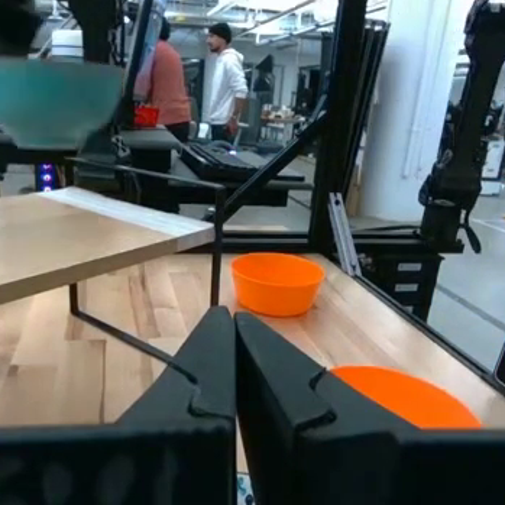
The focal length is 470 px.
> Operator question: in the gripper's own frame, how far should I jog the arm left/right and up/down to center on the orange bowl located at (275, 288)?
right: 80 millimeters, then down: 169 millimeters
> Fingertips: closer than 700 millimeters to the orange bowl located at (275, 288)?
yes
